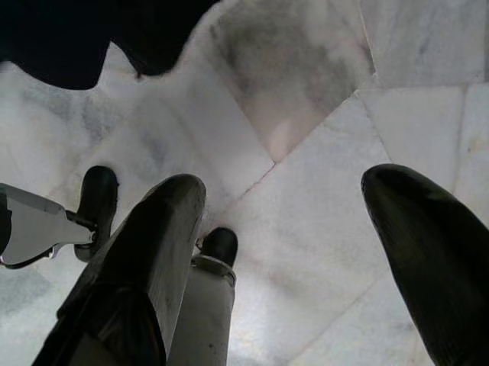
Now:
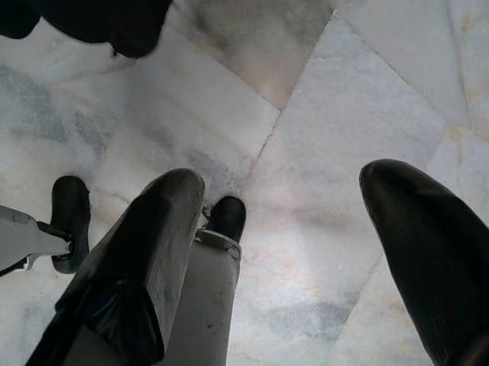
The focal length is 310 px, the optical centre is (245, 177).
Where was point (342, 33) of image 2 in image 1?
[356, 114]
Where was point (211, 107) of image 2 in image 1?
[212, 137]
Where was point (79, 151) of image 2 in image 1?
[75, 133]
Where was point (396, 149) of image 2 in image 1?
[370, 238]
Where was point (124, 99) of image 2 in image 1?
[135, 102]
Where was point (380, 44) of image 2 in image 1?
[388, 136]
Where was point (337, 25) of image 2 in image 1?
[354, 104]
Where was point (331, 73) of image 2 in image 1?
[333, 146]
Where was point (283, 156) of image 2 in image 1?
[262, 206]
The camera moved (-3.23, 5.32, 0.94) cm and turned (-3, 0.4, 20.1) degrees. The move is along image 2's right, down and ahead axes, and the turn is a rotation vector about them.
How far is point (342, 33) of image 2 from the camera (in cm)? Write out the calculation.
Same point in image 1: (356, 114)
Lens distortion: small
Without the rotation = (356, 114) rotated by (3, -0.4, -20.1) degrees = (324, 63)
Disparity in y = 63 − 33 = 30 px
Pixels from centre = 63 − 177 = -114 px
Depth = (focal length × move down − pixels from centre × move ahead) / disparity = (310 × 5.32 − (-114) × 0.94) / 30 = (1649.2 − (-107.16)) / 30 = 1756.36 / 30 = 58.5 cm
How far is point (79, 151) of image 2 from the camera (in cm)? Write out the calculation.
Same point in image 1: (75, 133)
Lens distortion: small
Without the rotation = (75, 133) rotated by (3, -0.4, -20.1) degrees = (64, 179)
Disparity in y = 179 − 151 = 28 px
Pixels from centre = 179 − 177 = 2 px
Depth = (focal length × move down − pixels from centre × move ahead) / disparity = (310 × 5.32 − 2 × 0.94) / 28 = (1649.2 − 1.88) / 28 = 1647.32 / 28 = 58.8 cm
